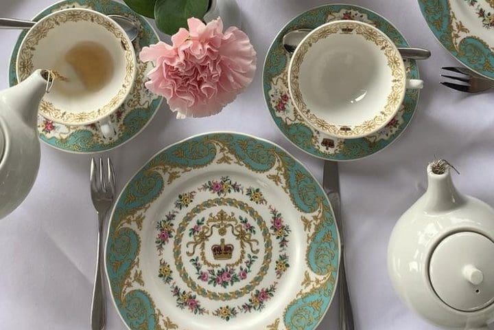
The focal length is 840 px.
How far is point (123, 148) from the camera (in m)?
0.788
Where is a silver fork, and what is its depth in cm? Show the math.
Pixel: (467, 80)
Edge pixels: (441, 74), (493, 86)
Apparent size = √((493 - 441)² + (86 - 74)²) = 53 px
Real size ≈ 4.9 cm
Depth = focal length × real size / apparent size = 840 × 4.9 / 53 = 77.7 cm
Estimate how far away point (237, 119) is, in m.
0.791
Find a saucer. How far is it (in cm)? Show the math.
Pixel: (294, 117)
Edge pixels: (305, 12), (355, 159)
Apparent size = √((355 - 305)² + (159 - 12)²) = 155 px
Real size ≈ 14.2 cm
Depth = focal length × real size / apparent size = 840 × 14.2 / 155 = 77.0 cm
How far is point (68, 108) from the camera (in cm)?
75.7
